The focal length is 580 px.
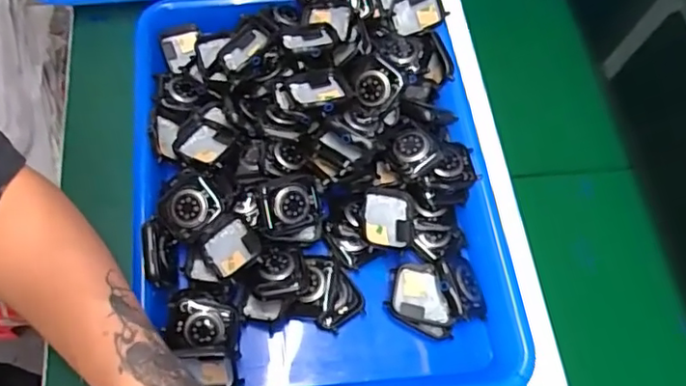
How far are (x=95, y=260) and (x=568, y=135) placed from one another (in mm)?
642

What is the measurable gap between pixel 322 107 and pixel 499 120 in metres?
0.471

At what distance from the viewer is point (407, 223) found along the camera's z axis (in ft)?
1.341

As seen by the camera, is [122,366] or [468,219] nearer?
[122,366]

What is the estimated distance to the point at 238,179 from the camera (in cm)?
39.8

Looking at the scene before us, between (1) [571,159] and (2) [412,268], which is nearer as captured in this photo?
(2) [412,268]

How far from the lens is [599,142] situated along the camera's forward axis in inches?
30.57

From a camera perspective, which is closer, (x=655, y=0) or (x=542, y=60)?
(x=542, y=60)

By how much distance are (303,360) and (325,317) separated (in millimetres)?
33

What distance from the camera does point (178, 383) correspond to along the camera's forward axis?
0.279 meters

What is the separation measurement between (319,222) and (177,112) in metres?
0.139

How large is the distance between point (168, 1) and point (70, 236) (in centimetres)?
23.4

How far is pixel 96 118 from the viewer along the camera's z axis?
445mm

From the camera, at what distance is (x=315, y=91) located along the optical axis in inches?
16.67

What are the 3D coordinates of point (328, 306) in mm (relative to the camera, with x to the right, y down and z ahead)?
(-10, 75, 381)

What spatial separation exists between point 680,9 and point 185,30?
29.01 inches

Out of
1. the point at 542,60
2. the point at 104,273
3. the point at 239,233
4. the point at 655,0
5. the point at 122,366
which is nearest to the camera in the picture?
the point at 122,366

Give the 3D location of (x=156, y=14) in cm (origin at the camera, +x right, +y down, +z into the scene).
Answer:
(-15.2, -14.5, 45.9)

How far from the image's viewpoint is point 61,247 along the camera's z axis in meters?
0.318

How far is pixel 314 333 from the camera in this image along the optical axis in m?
0.392

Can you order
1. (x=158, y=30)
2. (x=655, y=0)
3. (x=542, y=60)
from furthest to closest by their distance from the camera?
(x=655, y=0)
(x=542, y=60)
(x=158, y=30)

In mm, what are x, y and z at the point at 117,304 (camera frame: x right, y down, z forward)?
(-122, 61, 302)

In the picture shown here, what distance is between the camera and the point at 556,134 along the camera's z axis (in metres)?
0.793
